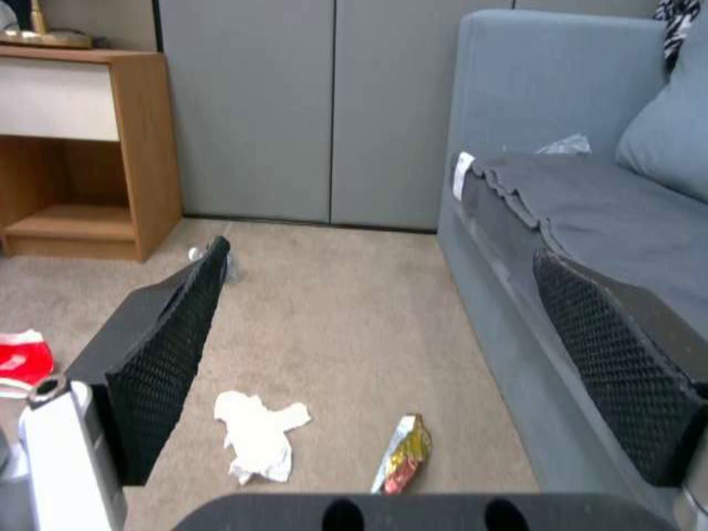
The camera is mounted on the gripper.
Checking: how far is point (485, 299) from my camera right now? Answer in inches.

About 30.5 in.

Checking: how far is point (80, 168) from my camera right now? Answer in inches.

About 48.3 in.

Checking: how far is point (222, 85) from my camera right now? Answer in inches.

About 45.7 in.

Checking: how far is point (209, 479) from my camera right now? Answer in inches.

About 20.6 in.

Checking: how far is point (554, 26) from my camera right now? Answer in inches.

About 37.0 in.

Checking: how far is point (366, 436) from my camera right now? Answer in inches.

About 23.7 in.

